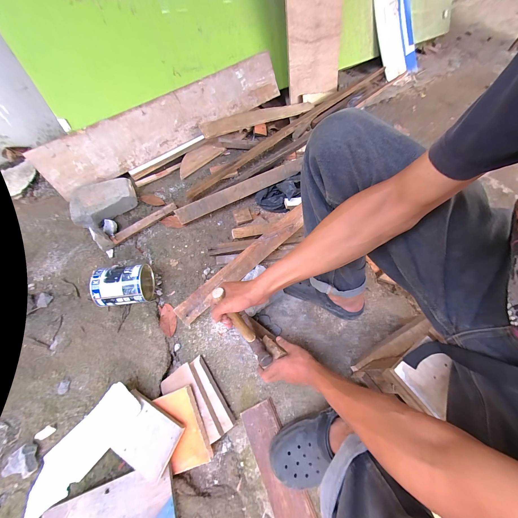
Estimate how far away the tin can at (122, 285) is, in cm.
63.9
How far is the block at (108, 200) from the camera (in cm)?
77.7
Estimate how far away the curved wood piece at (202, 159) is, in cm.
92.2
